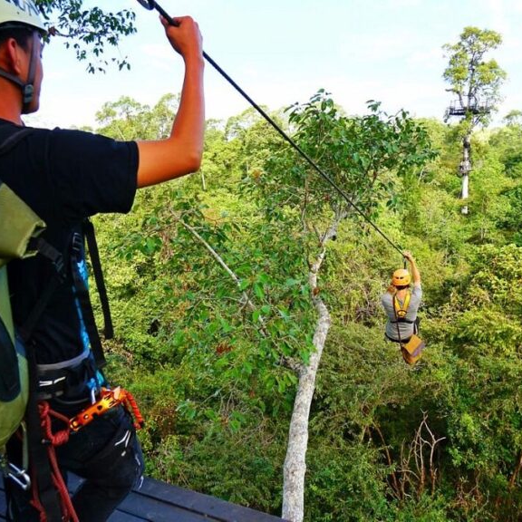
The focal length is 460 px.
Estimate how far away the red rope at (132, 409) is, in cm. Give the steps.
Edge pixels: (124, 388), (142, 428)
Real size ≈ 13.4 cm
Size in pixels = sqrt((142 - 124)^2 + (428 - 388)^2) = 44 px
Depth = focal length * real size / size in pixels = 460 * 13.4 / 44 = 140.1 cm
